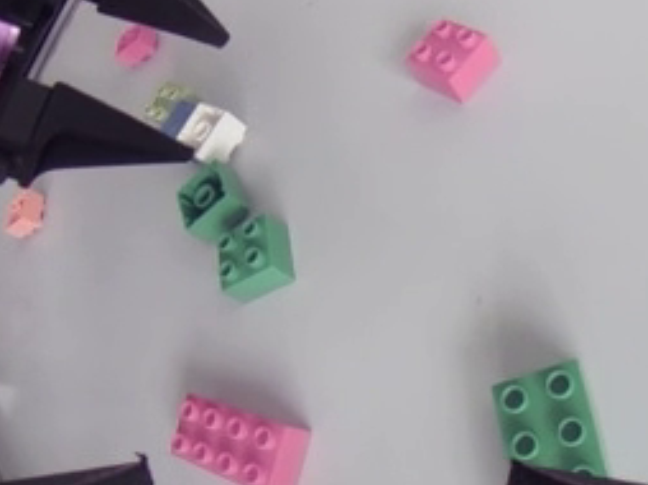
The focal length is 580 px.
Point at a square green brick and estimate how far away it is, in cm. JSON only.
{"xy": [253, 246], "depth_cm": 27.1}
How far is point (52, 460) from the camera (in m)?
0.351
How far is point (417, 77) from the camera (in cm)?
26.4
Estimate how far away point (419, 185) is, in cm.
25.4
